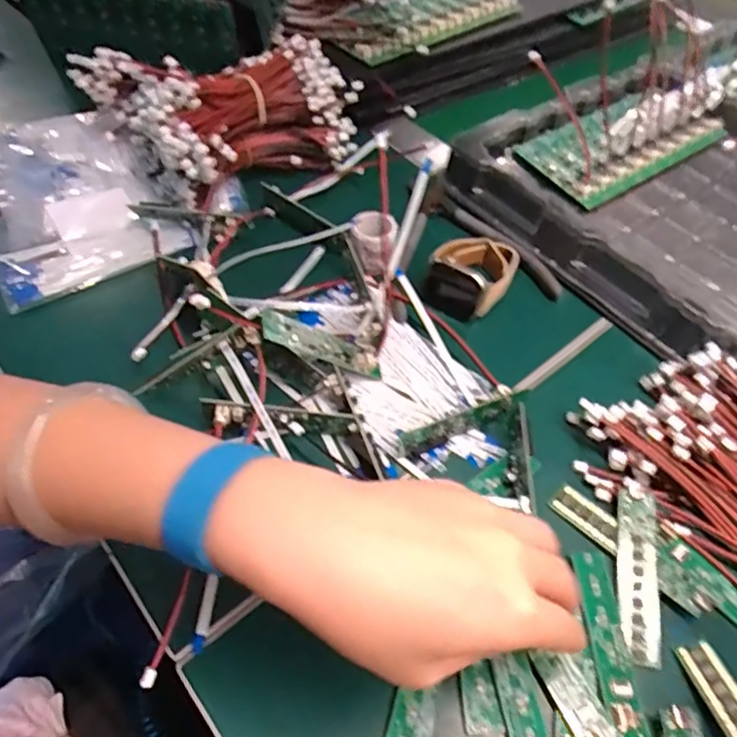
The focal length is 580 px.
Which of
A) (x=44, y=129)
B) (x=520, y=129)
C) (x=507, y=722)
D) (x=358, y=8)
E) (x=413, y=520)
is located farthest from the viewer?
(x=358, y=8)

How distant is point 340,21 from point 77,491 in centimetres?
45.4

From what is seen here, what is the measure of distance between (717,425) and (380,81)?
35.6 centimetres

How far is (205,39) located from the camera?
0.479 metres

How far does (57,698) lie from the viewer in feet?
1.239

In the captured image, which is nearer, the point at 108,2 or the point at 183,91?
the point at 183,91

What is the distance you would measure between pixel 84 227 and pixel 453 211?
0.875ft

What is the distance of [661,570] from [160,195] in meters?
0.400

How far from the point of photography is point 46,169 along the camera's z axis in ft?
1.335

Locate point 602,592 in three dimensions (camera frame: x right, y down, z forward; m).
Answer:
(0.114, 0.109, 0.285)

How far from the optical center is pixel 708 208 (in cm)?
47.5

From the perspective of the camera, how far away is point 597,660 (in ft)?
0.874

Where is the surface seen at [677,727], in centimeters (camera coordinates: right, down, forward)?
(13.1, 15.2, 24.8)

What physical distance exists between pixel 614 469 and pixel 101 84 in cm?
40.9

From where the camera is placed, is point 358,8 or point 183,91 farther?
point 358,8

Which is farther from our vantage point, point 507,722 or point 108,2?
point 108,2

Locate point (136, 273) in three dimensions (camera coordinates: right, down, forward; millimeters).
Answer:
(-157, -64, 395)

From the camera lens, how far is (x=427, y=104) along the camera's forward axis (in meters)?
0.502

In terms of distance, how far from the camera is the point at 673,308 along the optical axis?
365 millimetres

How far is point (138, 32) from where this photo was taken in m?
0.514

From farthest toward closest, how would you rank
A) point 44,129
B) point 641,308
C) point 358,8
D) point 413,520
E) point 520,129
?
point 358,8, point 520,129, point 44,129, point 641,308, point 413,520

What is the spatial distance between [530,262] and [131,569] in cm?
30.9

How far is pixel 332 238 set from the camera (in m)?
0.402
